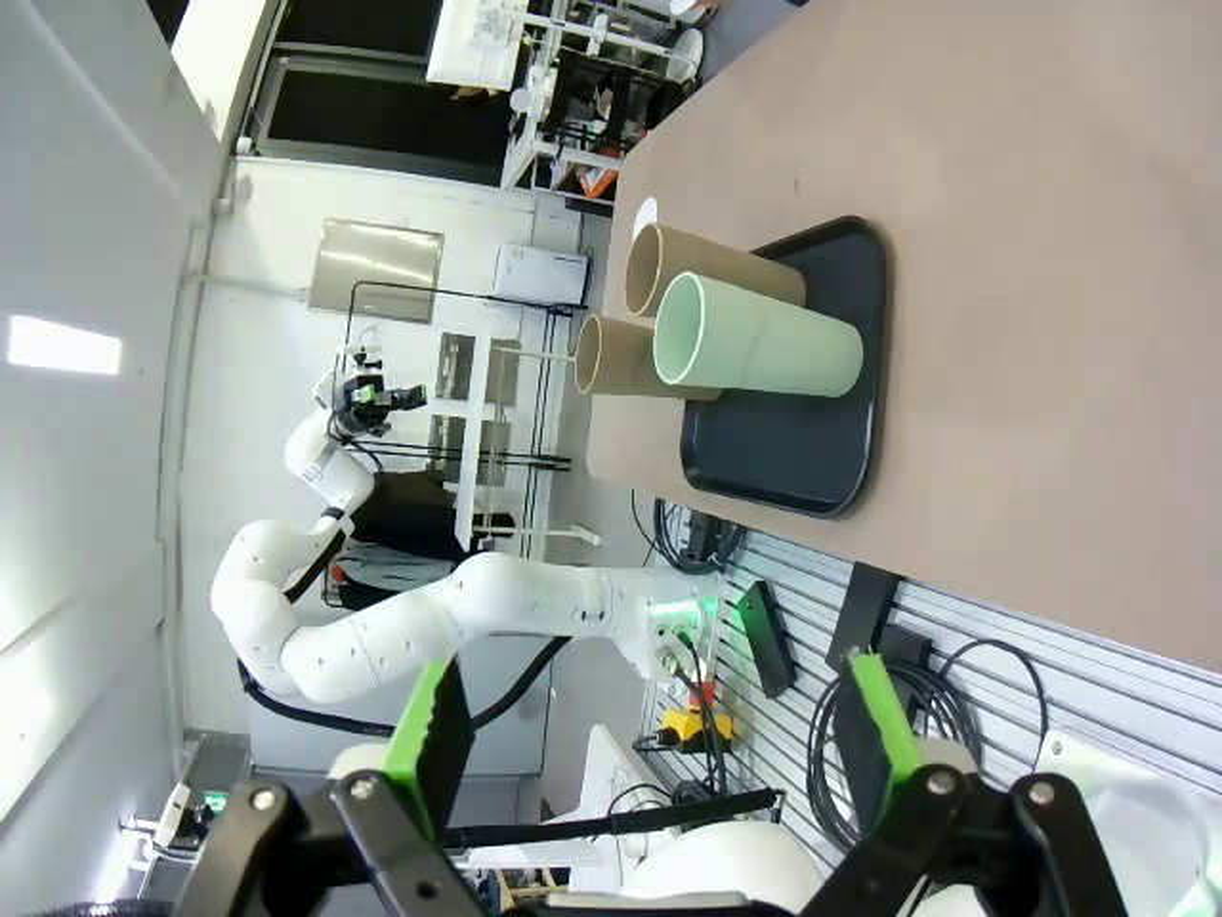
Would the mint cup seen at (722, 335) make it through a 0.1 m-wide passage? Yes
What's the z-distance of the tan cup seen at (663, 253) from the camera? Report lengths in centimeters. Approx. 55.4 cm
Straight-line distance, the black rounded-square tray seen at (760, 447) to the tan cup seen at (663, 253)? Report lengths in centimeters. Approx. 23.1 cm
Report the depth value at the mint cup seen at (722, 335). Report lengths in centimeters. Approx. 47.9 cm
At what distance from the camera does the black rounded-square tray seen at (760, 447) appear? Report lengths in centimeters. Approx. 68.4 cm
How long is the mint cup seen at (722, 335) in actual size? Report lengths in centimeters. Approx. 17.2 cm
